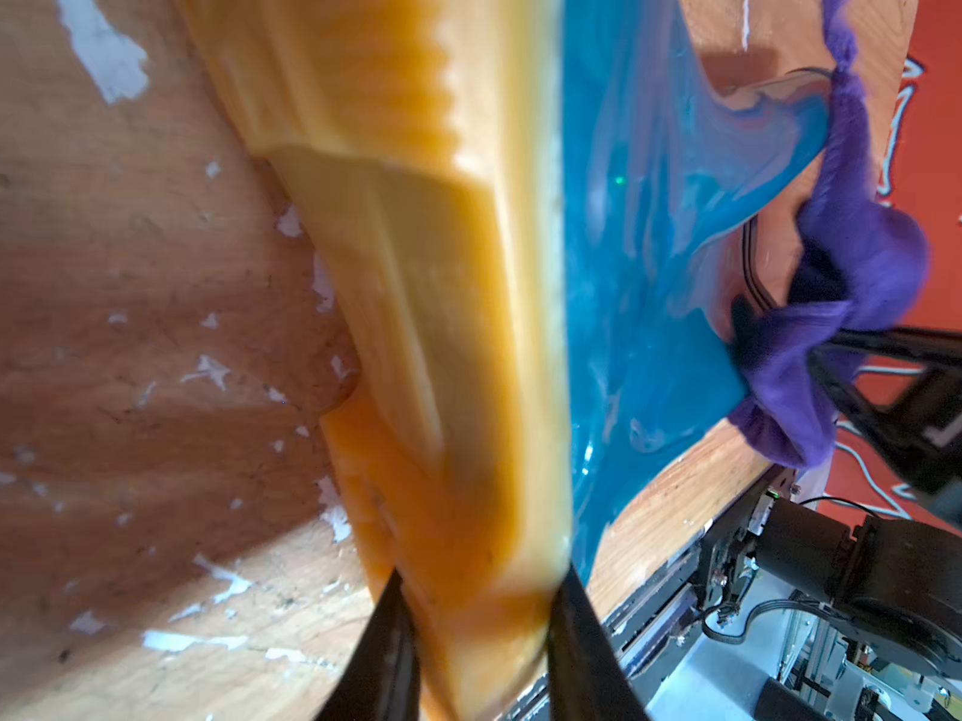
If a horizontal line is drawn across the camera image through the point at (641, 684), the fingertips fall above it.
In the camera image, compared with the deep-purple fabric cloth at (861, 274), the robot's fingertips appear lower.
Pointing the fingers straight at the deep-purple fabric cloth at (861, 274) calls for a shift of 17.2 cm right and 3.4 cm up.
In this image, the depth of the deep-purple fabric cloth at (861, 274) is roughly 18.3 cm.
